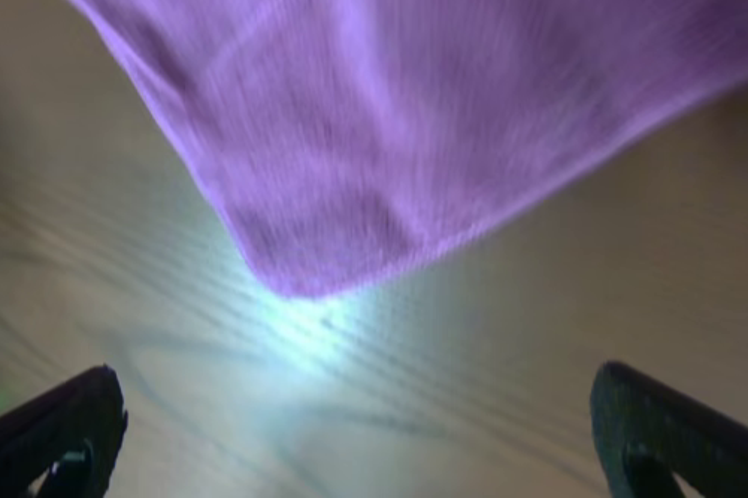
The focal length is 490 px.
[INFO] the purple microfibre cloth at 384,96 offset left or right of the gripper: Right by 1.3 cm
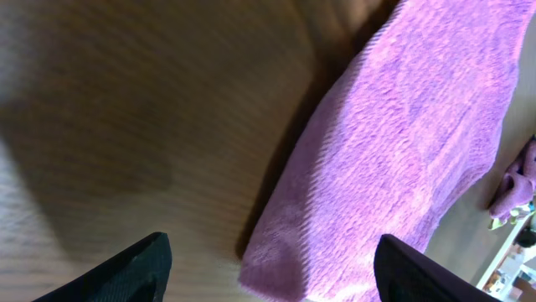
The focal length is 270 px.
[INFO] the purple microfibre cloth at 397,145 offset left or right of the gripper: Right by 9.3 cm
